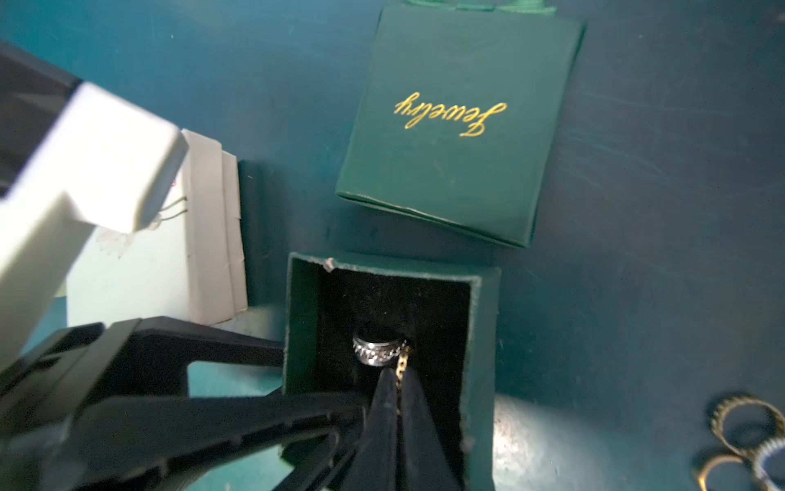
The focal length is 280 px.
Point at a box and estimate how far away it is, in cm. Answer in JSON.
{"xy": [445, 161], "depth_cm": 11.4}
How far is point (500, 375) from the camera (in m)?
0.12
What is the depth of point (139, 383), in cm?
9.9
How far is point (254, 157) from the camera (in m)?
0.17
